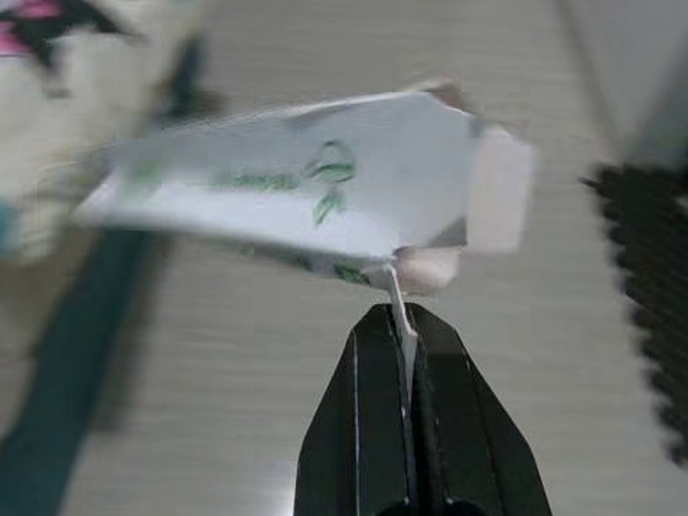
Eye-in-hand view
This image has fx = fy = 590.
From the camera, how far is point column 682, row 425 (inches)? 33.2 in from the camera.
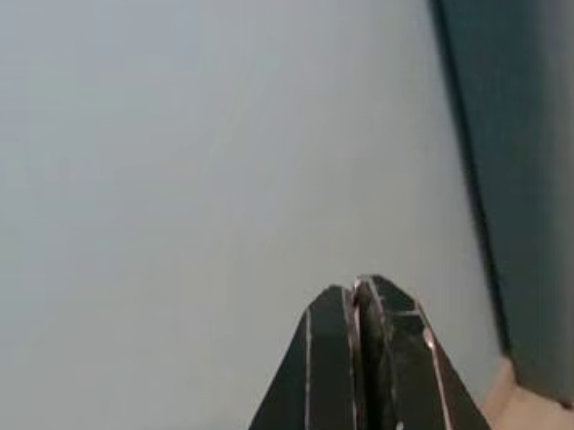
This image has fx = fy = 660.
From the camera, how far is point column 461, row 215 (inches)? 24.0 in from the camera.
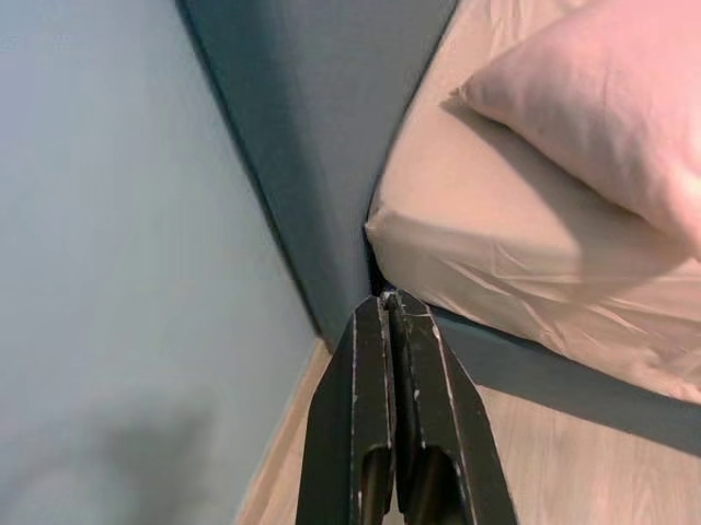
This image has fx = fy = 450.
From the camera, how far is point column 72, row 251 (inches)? 12.3 in from the camera.
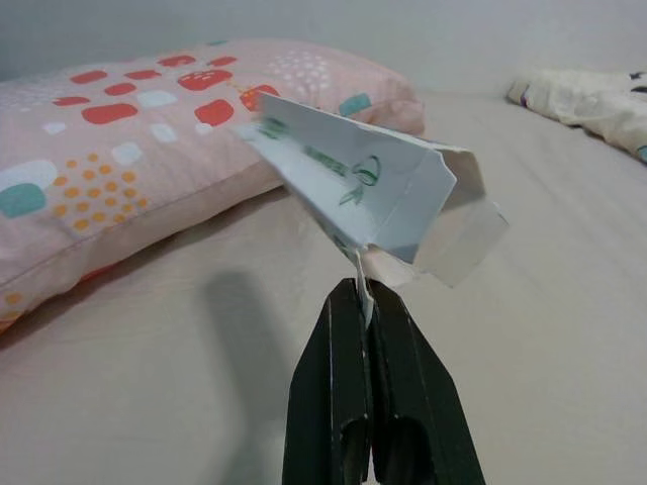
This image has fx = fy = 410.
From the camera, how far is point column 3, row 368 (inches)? 10.4 in from the camera.
